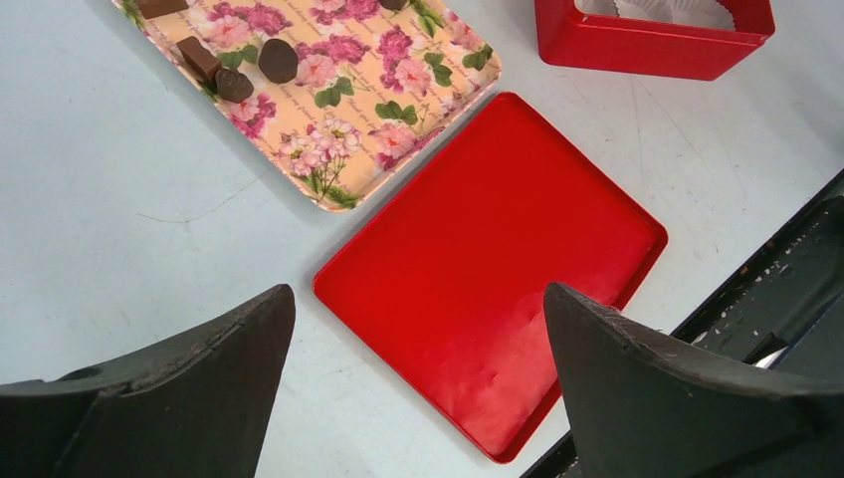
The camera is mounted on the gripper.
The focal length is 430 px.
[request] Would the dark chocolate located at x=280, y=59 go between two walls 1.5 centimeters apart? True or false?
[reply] false
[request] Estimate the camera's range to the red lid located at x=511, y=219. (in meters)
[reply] 0.366
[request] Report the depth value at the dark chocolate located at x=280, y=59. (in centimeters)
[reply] 34.3
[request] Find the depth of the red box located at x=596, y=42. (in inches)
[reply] 14.8
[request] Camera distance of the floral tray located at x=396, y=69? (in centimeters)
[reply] 37.9
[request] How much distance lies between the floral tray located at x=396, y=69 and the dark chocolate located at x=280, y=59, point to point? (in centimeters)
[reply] 9.9
